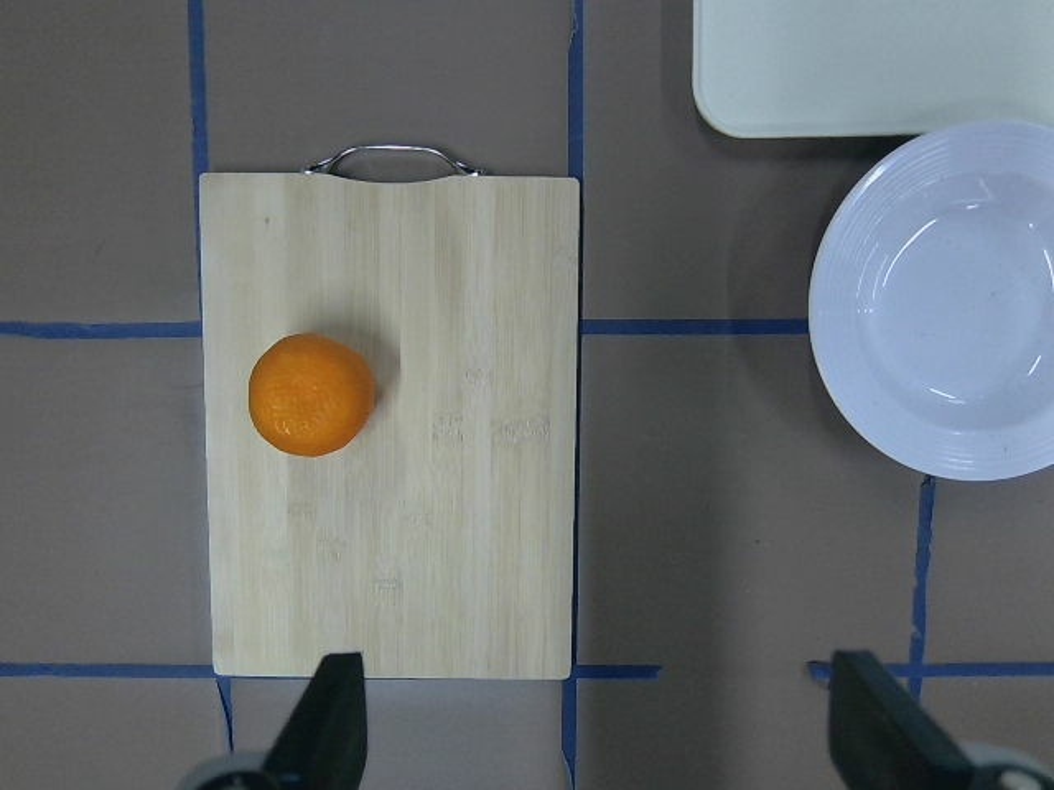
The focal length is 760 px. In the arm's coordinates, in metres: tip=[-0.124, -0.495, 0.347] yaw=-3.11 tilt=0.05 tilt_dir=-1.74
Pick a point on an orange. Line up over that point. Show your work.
Orange: pixel (310, 392)
Spot straight below the gripper: (549, 453)
Gap right in the image: about -0.136 m
Gap up in the image: about 0.046 m
Image right, in the arm's axes = (cos(yaw), sin(yaw)) = (cos(-3.11), sin(-3.11)) = (-1.000, -0.032)
Image up, in the arm's axes = (-sin(yaw), cos(yaw)) = (0.032, -1.000)
Move = gap right * image right + gap up * image up = -0.136 * (-1.000, -0.032) + 0.046 * (0.032, -1.000) = (0.137, -0.042) m
Goal = tip + move = (-0.124, -0.495) + (0.137, -0.042) = (0.013, -0.537) m
Distance to move = sqrt(0.137^2 + (-0.042)^2) = 0.143 m
Lined up before the move (within 0.02 m)? 0.143 >= 0.02, so no
